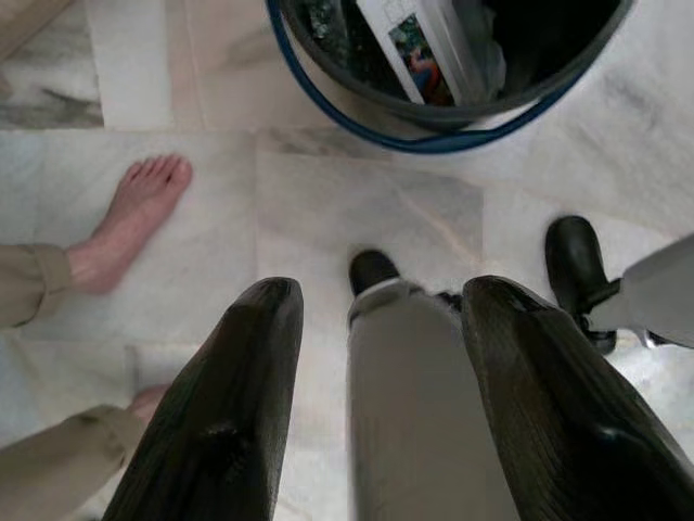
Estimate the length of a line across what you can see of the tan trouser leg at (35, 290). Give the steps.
True span ~ 8.9 cm
Opposite edges: (35, 245), (35, 317)
Apparent span = 317 - 245 = 72 px
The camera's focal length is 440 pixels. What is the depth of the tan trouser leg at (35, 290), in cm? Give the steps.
Depth = focal length * true span / apparent span = 440 * 8.9 / 72 = 54.4 cm
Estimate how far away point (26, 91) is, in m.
0.678
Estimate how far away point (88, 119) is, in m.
0.674
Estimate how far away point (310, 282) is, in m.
0.652
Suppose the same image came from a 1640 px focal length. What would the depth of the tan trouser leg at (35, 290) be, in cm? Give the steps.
Depth = focal length * true span / apparent span = 1640 * 8.9 / 72 = 202.7 cm
